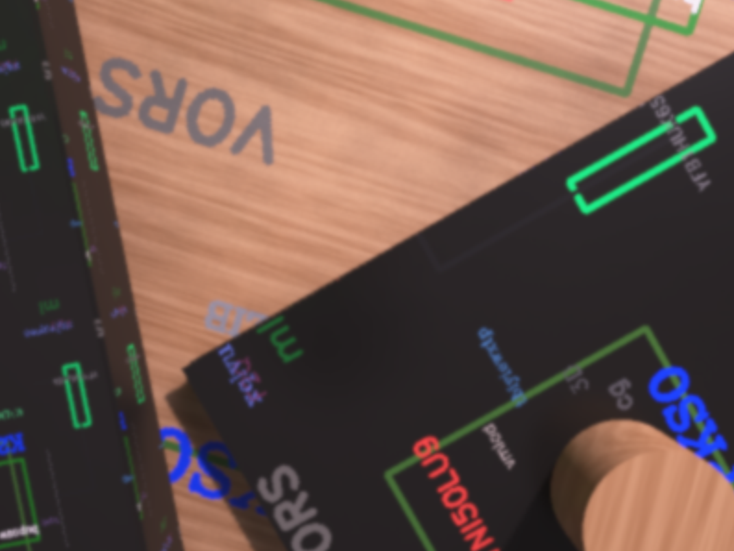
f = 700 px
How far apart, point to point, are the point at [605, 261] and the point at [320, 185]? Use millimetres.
approx 81 mm
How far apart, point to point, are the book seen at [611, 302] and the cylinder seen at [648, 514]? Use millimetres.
approx 54 mm
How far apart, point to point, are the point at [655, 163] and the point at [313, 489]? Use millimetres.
approx 128 mm
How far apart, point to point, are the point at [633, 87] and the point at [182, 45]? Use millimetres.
approx 129 mm
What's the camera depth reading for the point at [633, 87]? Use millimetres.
Its depth is about 198 mm.
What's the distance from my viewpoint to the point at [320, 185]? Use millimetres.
It's roughly 198 mm from the lens.
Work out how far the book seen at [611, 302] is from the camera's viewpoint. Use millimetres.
I'd say 190 mm.
